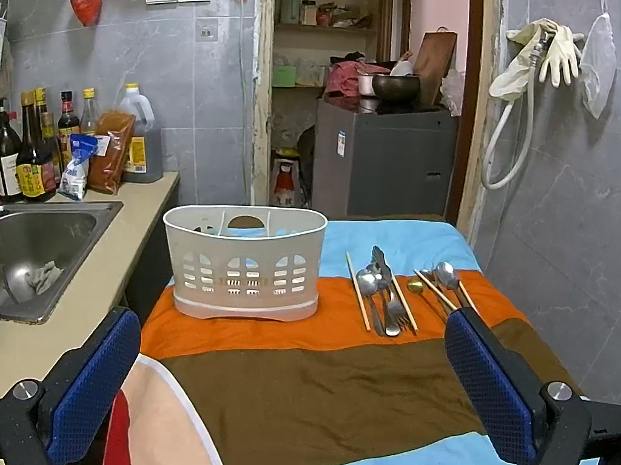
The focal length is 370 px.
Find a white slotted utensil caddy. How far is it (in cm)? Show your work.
Pixel: (245, 266)
Edges: (171, 260), (319, 264)
Span in pixels = √((319 − 171)² + (264 − 260)²) = 148 px
True span ≈ 17.7 cm
Distance = focal length × true span ÷ span in pixels = 370 × 17.7 ÷ 148 = 44.2 cm
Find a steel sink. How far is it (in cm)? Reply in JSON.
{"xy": [43, 244], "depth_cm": 74.2}
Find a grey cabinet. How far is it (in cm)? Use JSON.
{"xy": [384, 160], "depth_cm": 145.1}
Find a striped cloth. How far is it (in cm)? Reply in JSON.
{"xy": [317, 396], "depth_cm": 34.2}
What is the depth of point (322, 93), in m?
2.157
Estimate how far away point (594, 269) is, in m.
0.731
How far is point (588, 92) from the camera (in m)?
0.671
